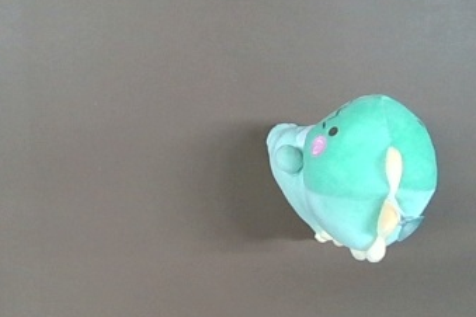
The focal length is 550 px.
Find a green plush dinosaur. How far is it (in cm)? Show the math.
Position in the image: (361, 171)
Endpoints: (336, 111), (384, 253)
Size in pixels = sqrt((384 - 336)^2 + (253 - 111)^2) = 150 px
Actual size ≈ 11.8 cm
Distance = focal length * actual size / size in pixels = 550 * 11.8 / 150 = 43.3 cm
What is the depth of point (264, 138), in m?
0.580
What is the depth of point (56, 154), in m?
0.583
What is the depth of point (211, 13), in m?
0.555
